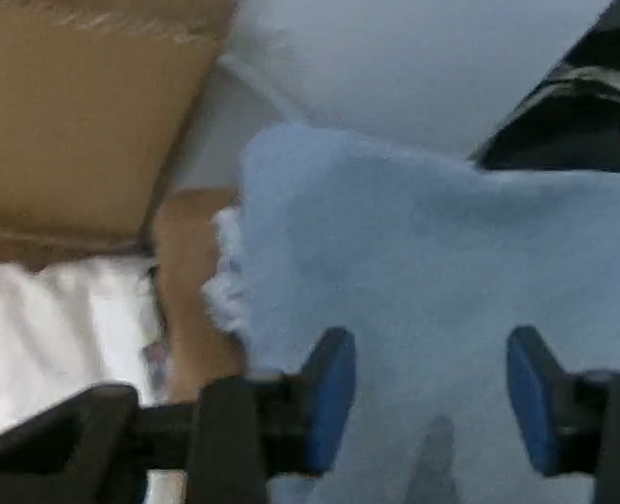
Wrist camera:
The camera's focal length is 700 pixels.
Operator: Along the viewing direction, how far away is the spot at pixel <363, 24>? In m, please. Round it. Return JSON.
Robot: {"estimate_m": 0.31}
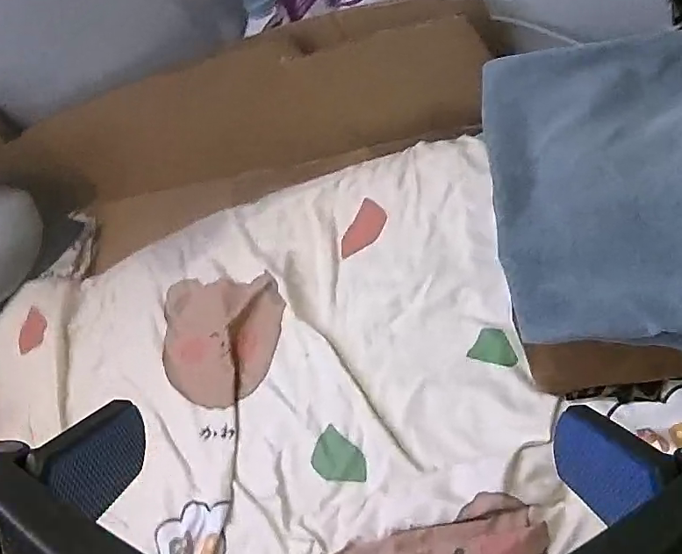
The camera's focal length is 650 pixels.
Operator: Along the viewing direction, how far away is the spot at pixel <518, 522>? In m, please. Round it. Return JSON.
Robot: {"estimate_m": 0.56}
